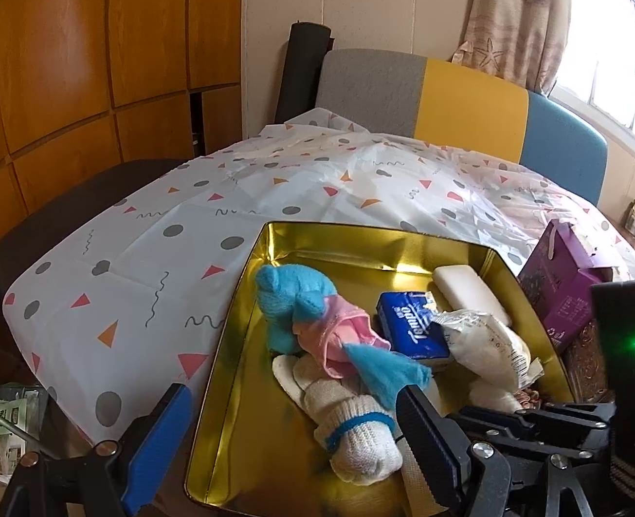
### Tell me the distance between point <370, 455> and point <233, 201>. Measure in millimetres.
420 millimetres.

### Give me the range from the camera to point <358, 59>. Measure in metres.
0.926 metres.

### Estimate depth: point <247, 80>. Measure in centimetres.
131.1 centimetres.

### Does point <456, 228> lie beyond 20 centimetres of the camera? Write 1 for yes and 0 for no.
1

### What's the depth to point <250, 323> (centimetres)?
26.0 centimetres.

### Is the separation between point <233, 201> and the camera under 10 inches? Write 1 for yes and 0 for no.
0

